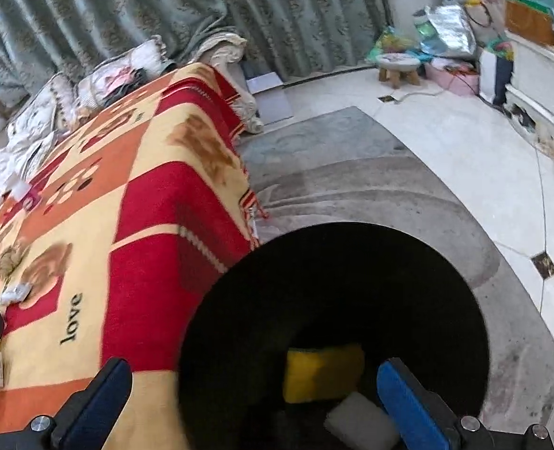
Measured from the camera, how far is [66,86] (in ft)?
4.730

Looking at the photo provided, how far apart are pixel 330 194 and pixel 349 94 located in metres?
0.882

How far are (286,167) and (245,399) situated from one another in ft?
3.271

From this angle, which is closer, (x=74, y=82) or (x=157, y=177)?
(x=157, y=177)

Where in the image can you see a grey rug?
[343,178]

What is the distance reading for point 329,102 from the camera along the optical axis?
4.839 feet

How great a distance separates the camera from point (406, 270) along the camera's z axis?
0.198 meters

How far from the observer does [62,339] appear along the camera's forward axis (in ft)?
0.653

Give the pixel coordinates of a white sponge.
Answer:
(361, 427)

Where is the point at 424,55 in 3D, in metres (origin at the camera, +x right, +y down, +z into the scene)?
(0.901, -1.075, 1.404)

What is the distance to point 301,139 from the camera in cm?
125.1

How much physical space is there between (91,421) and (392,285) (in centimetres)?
20.8

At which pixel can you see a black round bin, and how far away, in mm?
[333, 292], 235 mm

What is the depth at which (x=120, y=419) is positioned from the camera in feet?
0.447

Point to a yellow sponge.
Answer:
(321, 373)

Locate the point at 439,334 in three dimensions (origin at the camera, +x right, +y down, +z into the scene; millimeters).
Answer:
(115, 70, 170)

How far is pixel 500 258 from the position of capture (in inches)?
24.73

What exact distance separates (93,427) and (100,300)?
18.5 centimetres

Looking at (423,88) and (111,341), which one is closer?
(111,341)

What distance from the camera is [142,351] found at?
0.171m

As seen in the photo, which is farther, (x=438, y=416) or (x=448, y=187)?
(x=448, y=187)
